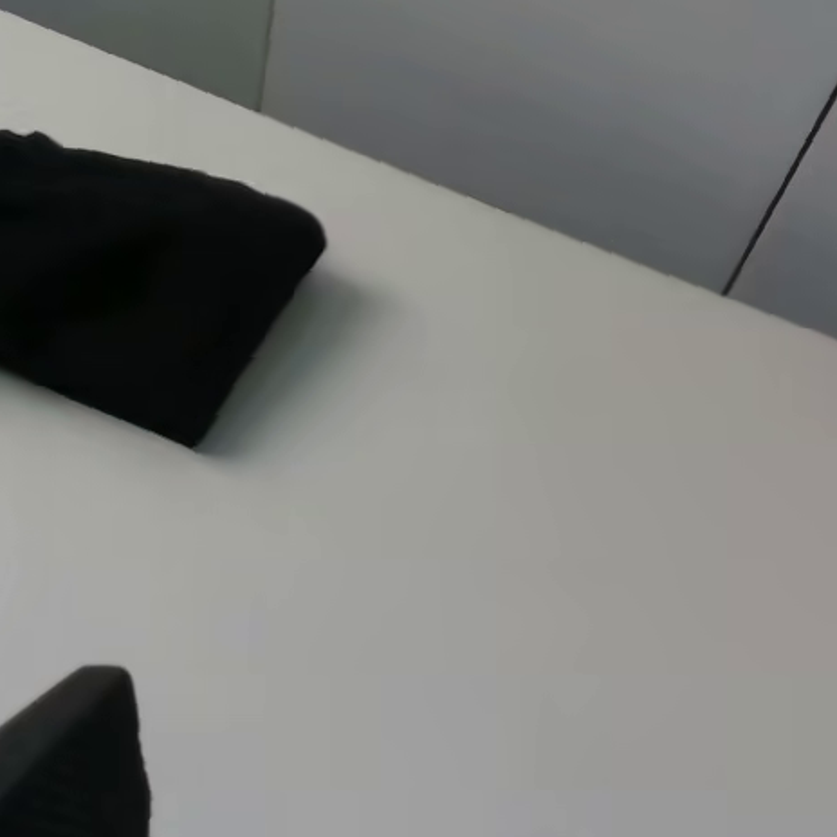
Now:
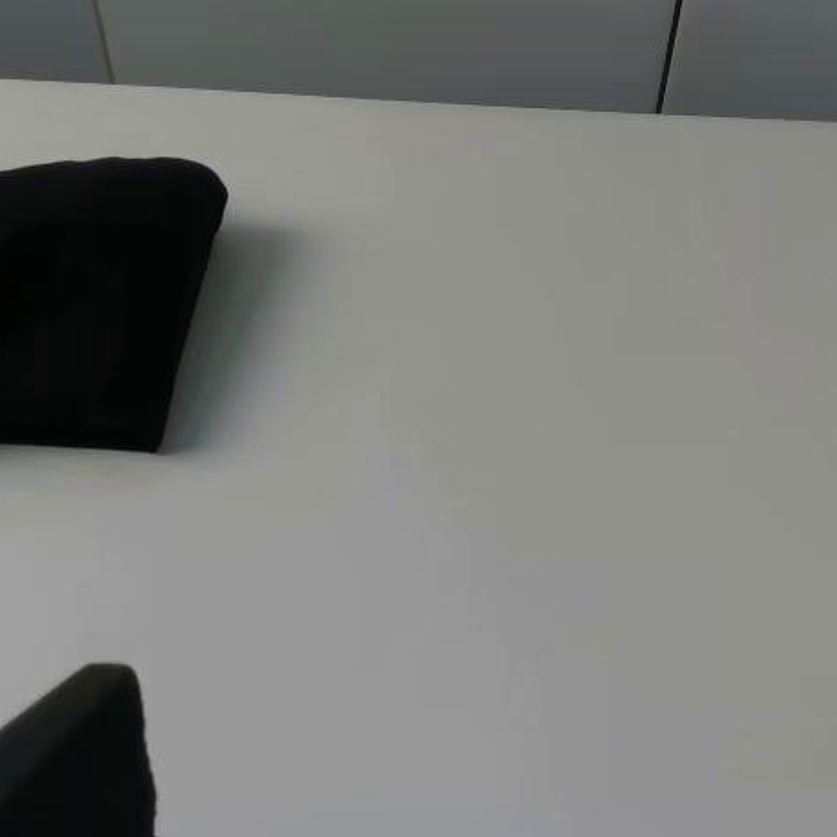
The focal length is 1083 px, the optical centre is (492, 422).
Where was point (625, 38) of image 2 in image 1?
[717, 221]
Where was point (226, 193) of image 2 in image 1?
[324, 246]
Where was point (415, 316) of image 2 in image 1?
[451, 405]
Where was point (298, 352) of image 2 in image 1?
[341, 402]
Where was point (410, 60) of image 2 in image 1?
[524, 176]
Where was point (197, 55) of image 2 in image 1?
[343, 110]
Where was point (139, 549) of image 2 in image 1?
[149, 527]
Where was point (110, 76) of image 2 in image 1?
[262, 102]
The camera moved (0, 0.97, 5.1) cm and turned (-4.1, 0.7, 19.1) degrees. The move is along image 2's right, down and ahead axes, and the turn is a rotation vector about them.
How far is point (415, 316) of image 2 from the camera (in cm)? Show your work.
Same point in image 1: (451, 405)
Lens distortion: small
Corrected for the turn = (451, 405) rotated by (4.1, -0.7, -19.1) degrees = (422, 345)
Disparity in y = 345 − 316 = 29 px
Pixels from centre = 345 − 422 = -77 px
Depth = (focal length × move down − pixels from centre × move ahead) ÷ disparity = (1083 × 0.97 − (-77) × 5.1) ÷ 29 = (1050.51 − (-392.7)) ÷ 29 = 1443.21 ÷ 29 = 49.8 cm
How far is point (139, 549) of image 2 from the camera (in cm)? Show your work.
Same point in image 1: (149, 527)
Lens distortion: small
Corrected for the turn = (149, 527) rotated by (4.1, -0.7, -19.1) degrees = (178, 559)
Disparity in x = 178 − 139 = 39 px
Pixels from centre = 178 − 492 = -314 px
Depth = (focal length × move right − pixels from centre × move ahead) ÷ disparity = (1083 × 0 − (-314) × 5.1) ÷ 39 = (0 − (-1601.4)) ÷ 39 = 1601.4 ÷ 39 = 41.1 cm
